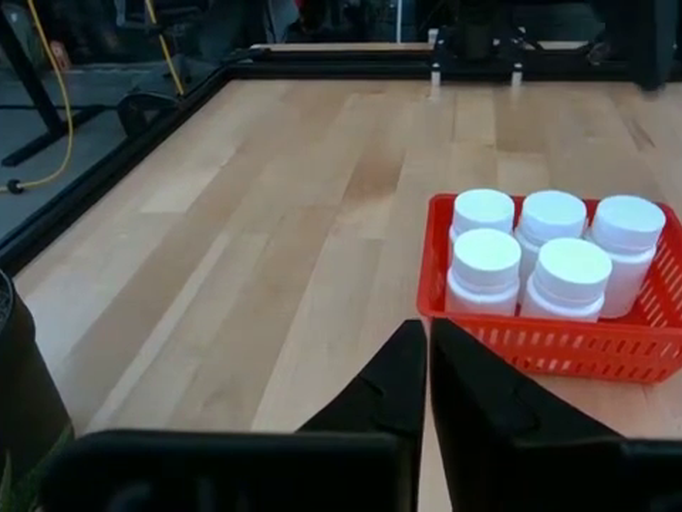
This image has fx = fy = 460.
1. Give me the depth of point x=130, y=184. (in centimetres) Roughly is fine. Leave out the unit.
47
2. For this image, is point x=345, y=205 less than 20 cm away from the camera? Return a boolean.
false
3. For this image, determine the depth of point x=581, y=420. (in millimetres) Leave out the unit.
58
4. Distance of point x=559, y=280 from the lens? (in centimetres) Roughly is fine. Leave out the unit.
21
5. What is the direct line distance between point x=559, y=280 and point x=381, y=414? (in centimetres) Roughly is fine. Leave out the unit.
18
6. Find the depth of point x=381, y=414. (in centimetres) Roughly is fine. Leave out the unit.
6
